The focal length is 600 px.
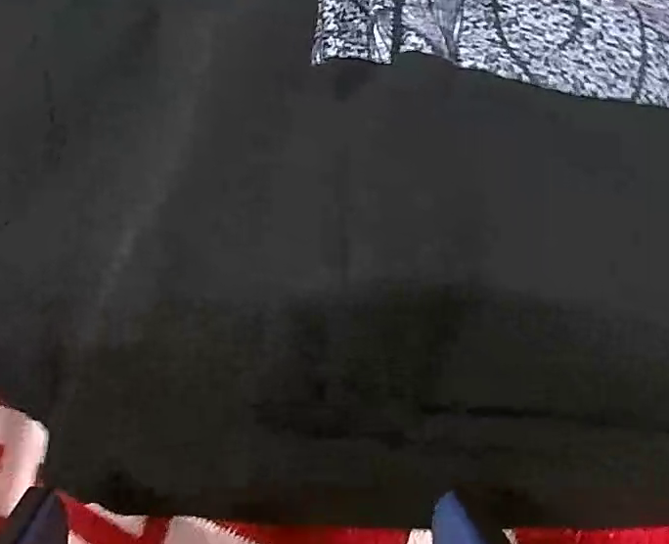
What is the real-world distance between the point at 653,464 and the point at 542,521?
0.035 metres

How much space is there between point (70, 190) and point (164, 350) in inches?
2.76

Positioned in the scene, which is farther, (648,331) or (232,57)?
(232,57)

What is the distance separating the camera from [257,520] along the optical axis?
15.7cm

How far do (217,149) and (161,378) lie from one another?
7.5cm

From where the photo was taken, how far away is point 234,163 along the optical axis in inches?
7.35

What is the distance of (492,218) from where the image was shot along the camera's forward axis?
16.4 centimetres

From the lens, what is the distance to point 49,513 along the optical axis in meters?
0.095

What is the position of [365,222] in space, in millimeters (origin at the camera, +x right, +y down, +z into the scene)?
(9, -14, 171)

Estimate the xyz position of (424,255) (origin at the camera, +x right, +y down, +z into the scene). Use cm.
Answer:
(2.5, -0.5, 16.4)

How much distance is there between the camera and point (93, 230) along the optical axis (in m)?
0.187

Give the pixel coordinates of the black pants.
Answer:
(361,281)

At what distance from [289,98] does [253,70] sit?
19 mm

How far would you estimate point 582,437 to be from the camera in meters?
0.148

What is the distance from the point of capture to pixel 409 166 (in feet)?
0.568

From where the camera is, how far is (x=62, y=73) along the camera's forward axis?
21.1 centimetres
